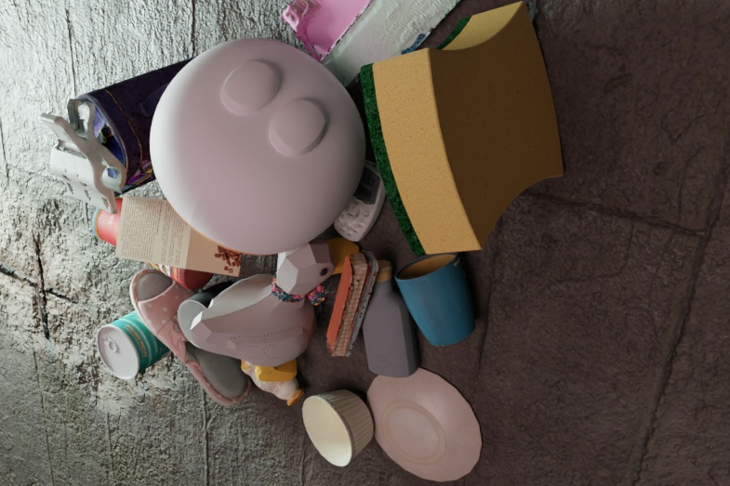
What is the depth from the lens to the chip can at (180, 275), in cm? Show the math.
Opposite edges: (98, 209), (197, 291)
Real size parallel to the image plane: about 21.0 cm
Apparent size = sqrt((197 - 98)^2 + (291 - 209)^2) = 129 px
Focal length: about 850 px
Depth = focal length * real size / apparent size = 850 * 21.0 / 129 = 138.4 cm
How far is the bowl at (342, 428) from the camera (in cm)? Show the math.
Opposite edges: (337, 390), (337, 466)
Real size parallel to the image plane: about 11.6 cm
Apparent size = 466 - 390 = 76 px
Depth = focal length * real size / apparent size = 850 * 11.6 / 76 = 129.7 cm
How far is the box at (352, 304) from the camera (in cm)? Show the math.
Opposite edges: (364, 251), (338, 356)
Real size parallel to the image plane: about 14.8 cm
Apparent size = sqrt((364 - 338)^2 + (356 - 251)^2) = 108 px
Depth = focal length * real size / apparent size = 850 * 14.8 / 108 = 116.5 cm
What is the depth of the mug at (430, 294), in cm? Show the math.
Opposite edges: (422, 256), (457, 343)
Real size parallel to the image plane: about 12.1 cm
Apparent size = sqrt((457 - 422)^2 + (343 - 256)^2) = 94 px
Depth = focal length * real size / apparent size = 850 * 12.1 / 94 = 109.4 cm
